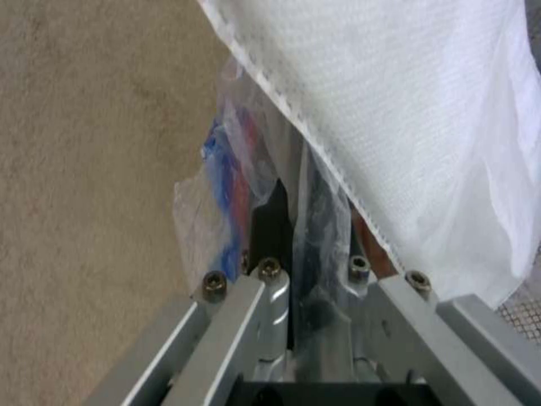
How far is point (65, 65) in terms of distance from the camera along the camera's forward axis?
38.1 cm

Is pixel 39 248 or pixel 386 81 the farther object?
pixel 39 248

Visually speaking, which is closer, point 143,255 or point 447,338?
point 447,338

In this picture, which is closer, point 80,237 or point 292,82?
point 292,82

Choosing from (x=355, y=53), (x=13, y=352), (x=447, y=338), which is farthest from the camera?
(x=13, y=352)

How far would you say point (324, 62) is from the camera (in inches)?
3.39

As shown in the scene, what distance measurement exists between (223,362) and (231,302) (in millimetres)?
18

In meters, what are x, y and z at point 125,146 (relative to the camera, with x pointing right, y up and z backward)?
(-0.209, 0.061, -0.397)

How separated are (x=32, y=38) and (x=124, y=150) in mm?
162

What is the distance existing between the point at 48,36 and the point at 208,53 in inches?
8.50

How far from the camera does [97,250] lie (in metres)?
0.39

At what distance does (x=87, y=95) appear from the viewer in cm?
38.7

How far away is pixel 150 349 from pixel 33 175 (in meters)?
0.42

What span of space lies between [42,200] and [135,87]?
0.17m

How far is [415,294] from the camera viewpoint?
0.08m

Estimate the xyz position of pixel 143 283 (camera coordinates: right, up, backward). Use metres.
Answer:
(-0.184, -0.089, -0.401)

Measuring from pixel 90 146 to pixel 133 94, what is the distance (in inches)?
3.24

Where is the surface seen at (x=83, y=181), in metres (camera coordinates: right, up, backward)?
(-0.263, 0.023, -0.386)

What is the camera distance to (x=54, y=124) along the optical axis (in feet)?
1.24

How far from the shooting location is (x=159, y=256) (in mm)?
407

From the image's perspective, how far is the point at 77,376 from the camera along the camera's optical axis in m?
0.38

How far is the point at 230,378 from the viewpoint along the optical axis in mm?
66

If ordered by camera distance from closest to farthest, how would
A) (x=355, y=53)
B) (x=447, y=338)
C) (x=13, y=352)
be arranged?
1. (x=447, y=338)
2. (x=355, y=53)
3. (x=13, y=352)
